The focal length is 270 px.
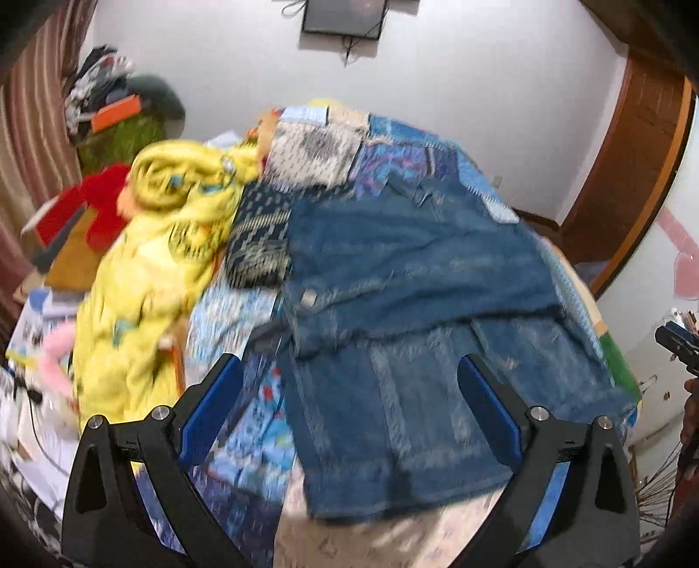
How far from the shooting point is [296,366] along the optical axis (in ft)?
0.885

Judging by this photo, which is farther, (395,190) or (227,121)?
(227,121)

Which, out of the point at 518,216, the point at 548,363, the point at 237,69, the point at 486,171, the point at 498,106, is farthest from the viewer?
the point at 518,216

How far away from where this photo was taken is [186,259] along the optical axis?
337 millimetres

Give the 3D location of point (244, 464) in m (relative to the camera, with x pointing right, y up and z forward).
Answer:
(-0.100, -0.172, 0.197)

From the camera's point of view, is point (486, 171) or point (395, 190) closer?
point (395, 190)

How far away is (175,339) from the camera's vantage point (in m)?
0.281

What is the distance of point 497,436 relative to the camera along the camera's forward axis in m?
0.067

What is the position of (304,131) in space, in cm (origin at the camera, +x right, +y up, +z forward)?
(-11.0, 36.8, 57.3)

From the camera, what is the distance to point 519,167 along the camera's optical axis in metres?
1.546

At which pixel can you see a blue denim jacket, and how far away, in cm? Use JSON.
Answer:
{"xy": [406, 306], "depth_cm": 30.6}

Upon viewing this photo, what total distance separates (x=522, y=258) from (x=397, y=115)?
1300mm

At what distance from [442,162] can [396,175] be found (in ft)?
0.828

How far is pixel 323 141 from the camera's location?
0.592 m

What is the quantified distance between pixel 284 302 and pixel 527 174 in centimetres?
209.6

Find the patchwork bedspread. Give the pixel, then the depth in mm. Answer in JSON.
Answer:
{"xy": [393, 149], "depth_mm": 648}

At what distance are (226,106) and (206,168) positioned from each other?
1.192 metres

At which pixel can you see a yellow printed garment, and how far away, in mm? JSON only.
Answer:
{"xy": [149, 262], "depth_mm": 314}

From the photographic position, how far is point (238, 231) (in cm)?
37.0

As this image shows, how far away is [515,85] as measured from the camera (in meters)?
1.091
